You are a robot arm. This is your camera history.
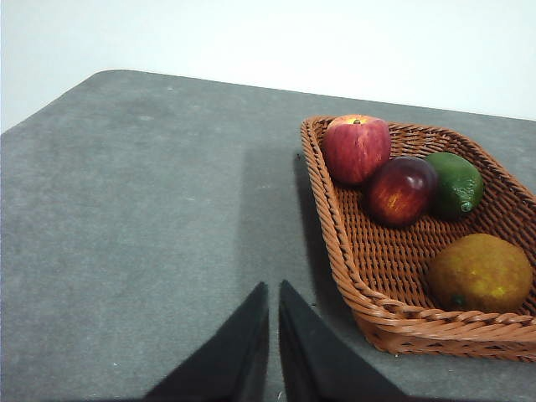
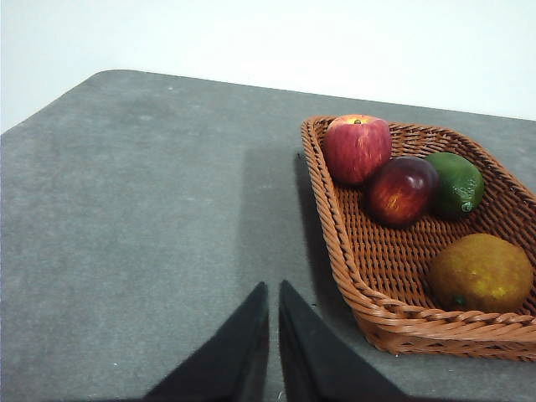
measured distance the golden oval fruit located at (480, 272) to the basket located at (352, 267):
9.7 cm
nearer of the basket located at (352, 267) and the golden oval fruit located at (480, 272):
The basket
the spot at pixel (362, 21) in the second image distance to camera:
66.2 cm
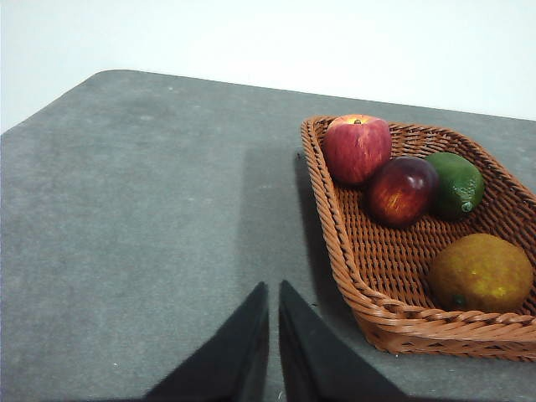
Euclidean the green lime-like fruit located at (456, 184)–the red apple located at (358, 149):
9.5 cm
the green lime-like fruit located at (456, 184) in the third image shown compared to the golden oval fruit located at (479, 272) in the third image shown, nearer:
The golden oval fruit
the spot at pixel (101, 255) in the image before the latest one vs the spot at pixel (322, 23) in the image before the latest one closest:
The spot at pixel (101, 255) in the image before the latest one
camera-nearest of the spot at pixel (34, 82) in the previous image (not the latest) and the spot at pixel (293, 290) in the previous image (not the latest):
The spot at pixel (293, 290) in the previous image (not the latest)
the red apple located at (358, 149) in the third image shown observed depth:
37.0 cm
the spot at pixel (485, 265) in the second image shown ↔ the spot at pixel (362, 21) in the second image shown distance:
54.0 cm
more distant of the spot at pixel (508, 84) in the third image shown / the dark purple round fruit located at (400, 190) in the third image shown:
The spot at pixel (508, 84) in the third image shown
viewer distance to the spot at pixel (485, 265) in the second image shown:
25.3 cm
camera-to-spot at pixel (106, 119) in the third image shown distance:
51.3 cm
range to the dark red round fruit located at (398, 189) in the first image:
32.9 cm
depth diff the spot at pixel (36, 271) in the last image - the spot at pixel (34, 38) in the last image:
-37.4 cm
